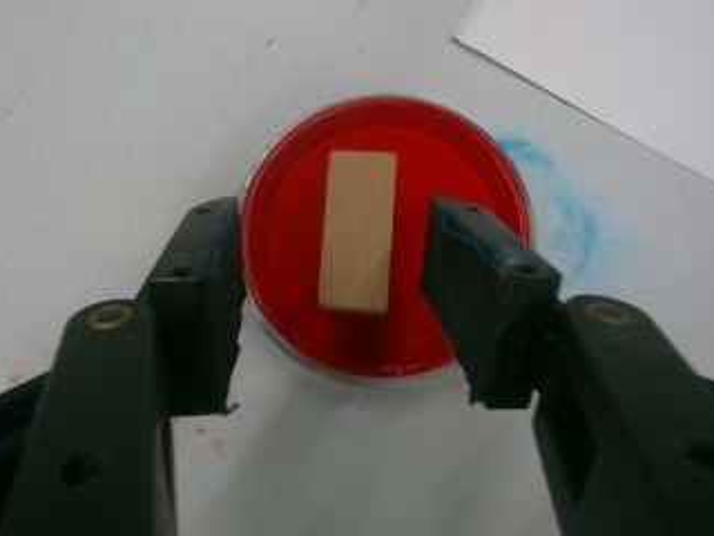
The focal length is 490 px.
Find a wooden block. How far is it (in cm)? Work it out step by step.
Location: (358, 231)
Opposite edges: (352, 310), (363, 152)
Size in pixels = √((363 − 352)² + (310 − 152)²) = 158 px
Real size ≈ 3.5 cm
Depth = focal length × real size / size in pixels = 490 × 3.5 / 158 = 10.9 cm
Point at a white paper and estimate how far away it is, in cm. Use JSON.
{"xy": [650, 79], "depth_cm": 14.1}
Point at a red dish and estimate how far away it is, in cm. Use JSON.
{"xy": [282, 224], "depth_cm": 13.1}
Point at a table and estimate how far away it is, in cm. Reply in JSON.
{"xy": [3, 101], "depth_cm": 16.3}
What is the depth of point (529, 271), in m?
0.077
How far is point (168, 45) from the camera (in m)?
0.160
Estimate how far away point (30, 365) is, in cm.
14.6
